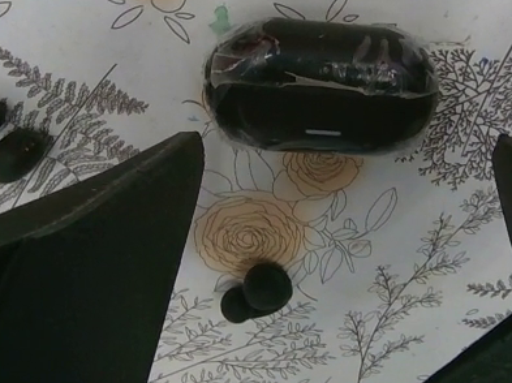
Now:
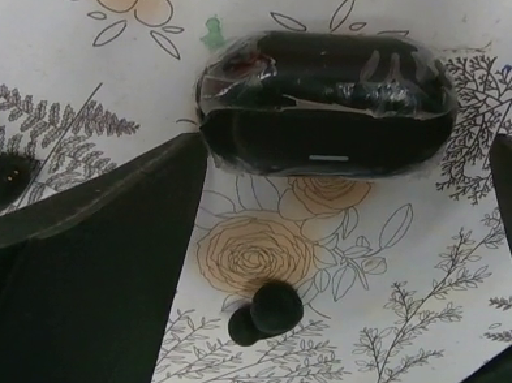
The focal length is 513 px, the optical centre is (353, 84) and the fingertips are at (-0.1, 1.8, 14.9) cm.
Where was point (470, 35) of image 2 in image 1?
[451, 30]
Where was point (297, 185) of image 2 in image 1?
[291, 167]
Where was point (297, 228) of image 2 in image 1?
[289, 209]
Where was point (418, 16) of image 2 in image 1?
[405, 11]
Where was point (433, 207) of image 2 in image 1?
[415, 192]
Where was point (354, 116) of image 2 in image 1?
[347, 93]
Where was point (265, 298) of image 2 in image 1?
[256, 278]
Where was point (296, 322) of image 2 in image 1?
[285, 303]
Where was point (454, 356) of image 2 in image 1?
[433, 342]
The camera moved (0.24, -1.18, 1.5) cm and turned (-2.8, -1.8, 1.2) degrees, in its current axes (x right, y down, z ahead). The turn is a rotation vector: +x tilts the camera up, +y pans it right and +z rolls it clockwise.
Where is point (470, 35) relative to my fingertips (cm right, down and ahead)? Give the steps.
Same point in image 1: (451, 30)
Lens distortion: small
Without the rotation = (451, 30) rotated by (2.8, 1.8, -1.2) degrees = (467, 2)
Shift in y = 2 - 35 = -33 px
Pixels from centre = 2 - 84 = -82 px
Depth = (focal length * move down - pixels from centre * move ahead) / shift = (513 * (-1.18) - (-82) * 1.5) / (-33) = (-605.34 - (-123)) / (-33) = -482.34 / (-33) = 14.6 cm
Right of the camera = (x - centre x) * depth / focal length = (470 - 353) * 14.6 / 513 = 3.3 cm
Down from the camera = (y - centre y) * depth / focal length = (35 - 84) * 14.6 / 513 = -1.4 cm
Offset = (right, down, depth) - fingertips = (3.3, -1.4, 14.6) - (-0.1, 1.8, 14.9) = (3.4, -3.2, -0.3) cm
Between the fingers? no
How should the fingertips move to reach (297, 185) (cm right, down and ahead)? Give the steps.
Same point in image 1: (291, 167)
Lens distortion: small
Without the rotation = (291, 167) rotated by (2.8, 1.8, -1.2) degrees = (309, 142)
Shift in y = 142 - 185 = -43 px
Pixels from centre = 142 - 84 = 58 px
Depth = (focal length * move down - pixels from centre * move ahead) / shift = (513 * (-1.18) - 58 * 1.5) / (-43) = (-605.34 - 87) / (-43) = -692.34 / (-43) = 16.1 cm
Right of the camera = (x - centre x) * depth / focal length = (297 - 353) * 16.1 / 513 = -1.8 cm
Down from the camera = (y - centre y) * depth / focal length = (185 - 84) * 16.1 / 513 = 3.2 cm
Offset = (right, down, depth) - fingertips = (-1.8, 3.2, 16.1) - (-0.1, 1.8, 14.9) = (-1.7, 1.4, 1.2) cm
Between the fingers? maybe
